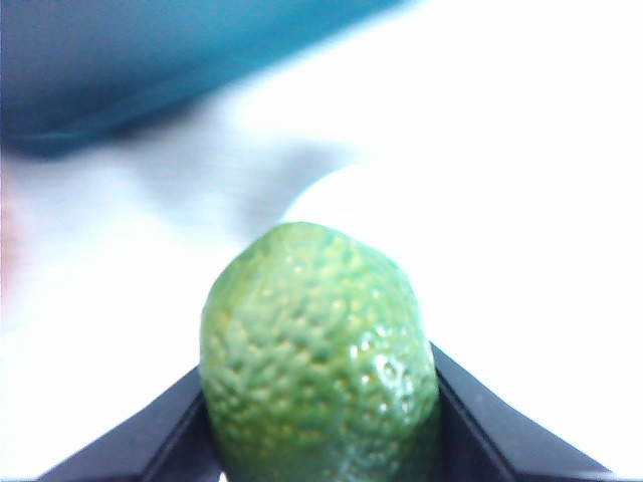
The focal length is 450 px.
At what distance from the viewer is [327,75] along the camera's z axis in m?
0.278

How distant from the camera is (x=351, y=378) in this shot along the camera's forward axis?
3.08 inches

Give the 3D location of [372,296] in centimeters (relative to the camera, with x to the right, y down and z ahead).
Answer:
(0.8, 1.0, 8.5)

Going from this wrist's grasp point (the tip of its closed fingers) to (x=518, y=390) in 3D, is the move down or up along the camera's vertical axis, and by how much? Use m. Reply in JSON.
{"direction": "down", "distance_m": 0.081}

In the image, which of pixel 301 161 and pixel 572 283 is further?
pixel 572 283

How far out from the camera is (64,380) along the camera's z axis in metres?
0.228

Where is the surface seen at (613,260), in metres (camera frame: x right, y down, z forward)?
(0.233, 0.016, 0.376)

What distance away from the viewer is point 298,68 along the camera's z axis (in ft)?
0.890

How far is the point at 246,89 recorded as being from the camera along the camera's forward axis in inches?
10.22

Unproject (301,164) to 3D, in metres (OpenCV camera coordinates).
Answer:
(-0.016, -0.046, 0.273)

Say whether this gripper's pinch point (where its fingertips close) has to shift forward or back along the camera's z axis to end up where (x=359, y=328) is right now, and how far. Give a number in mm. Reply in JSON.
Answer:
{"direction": "back", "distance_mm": 43}

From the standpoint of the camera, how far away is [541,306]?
1.139ft

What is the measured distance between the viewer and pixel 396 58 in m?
0.296

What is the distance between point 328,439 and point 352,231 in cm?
21.2

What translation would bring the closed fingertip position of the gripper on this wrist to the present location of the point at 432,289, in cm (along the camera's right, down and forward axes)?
(6.9, 0.3, 18.7)

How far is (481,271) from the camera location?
12.81 inches

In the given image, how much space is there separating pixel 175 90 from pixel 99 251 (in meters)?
0.092

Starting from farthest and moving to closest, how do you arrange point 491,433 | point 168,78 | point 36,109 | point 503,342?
point 503,342
point 168,78
point 36,109
point 491,433

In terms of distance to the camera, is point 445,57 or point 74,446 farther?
point 445,57

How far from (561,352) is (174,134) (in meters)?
0.320

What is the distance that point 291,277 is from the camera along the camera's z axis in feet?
0.277

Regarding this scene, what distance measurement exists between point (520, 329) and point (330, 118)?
0.209m

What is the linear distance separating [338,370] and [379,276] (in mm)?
21

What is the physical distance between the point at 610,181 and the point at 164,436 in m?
0.399

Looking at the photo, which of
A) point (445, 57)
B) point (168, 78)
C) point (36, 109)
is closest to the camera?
point (36, 109)

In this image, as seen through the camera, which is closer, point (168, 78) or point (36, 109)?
point (36, 109)

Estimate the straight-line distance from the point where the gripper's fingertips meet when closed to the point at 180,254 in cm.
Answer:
15.1
